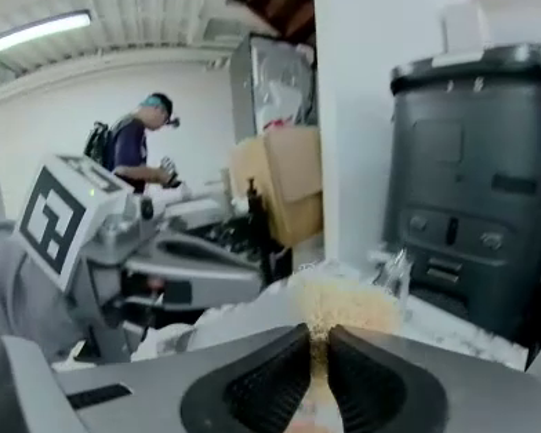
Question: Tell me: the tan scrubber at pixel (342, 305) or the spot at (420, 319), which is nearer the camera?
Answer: tan scrubber at pixel (342, 305)

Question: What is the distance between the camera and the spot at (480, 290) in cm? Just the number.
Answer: 39.3

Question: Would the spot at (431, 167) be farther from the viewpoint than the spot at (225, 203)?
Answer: No

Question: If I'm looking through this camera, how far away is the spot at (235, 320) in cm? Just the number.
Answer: 39.5

